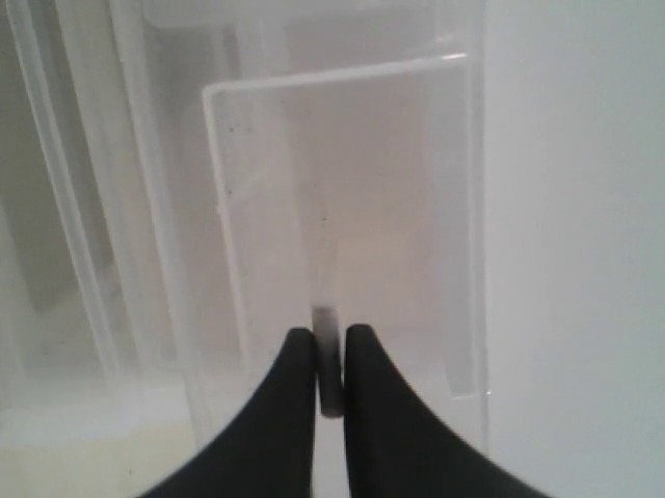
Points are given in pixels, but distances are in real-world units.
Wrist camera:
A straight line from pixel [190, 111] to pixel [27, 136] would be 0.067 m long.
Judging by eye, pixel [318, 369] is 0.103 m from the camera.
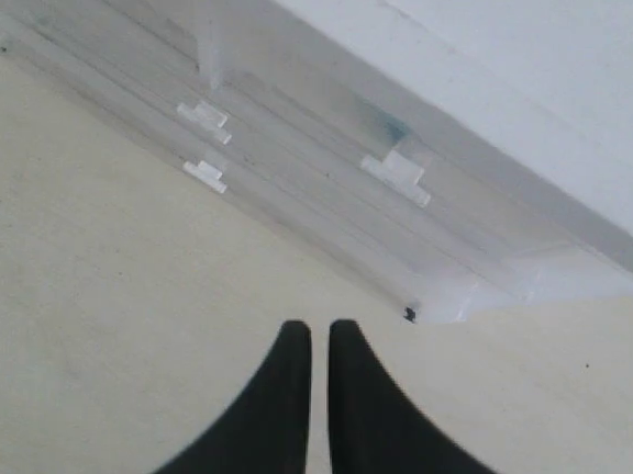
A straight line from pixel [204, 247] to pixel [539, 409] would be 0.258 m long.
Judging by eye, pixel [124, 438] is 0.342 m from the camera.
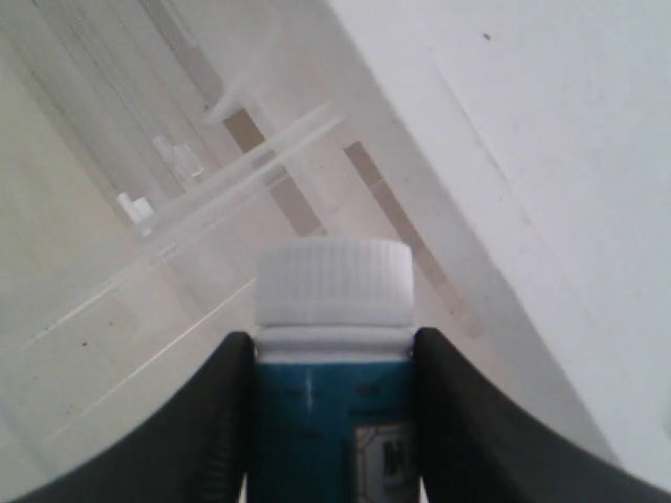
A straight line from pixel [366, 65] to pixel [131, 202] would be 0.207 m long.
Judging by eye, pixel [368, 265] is 0.106 m from the camera.
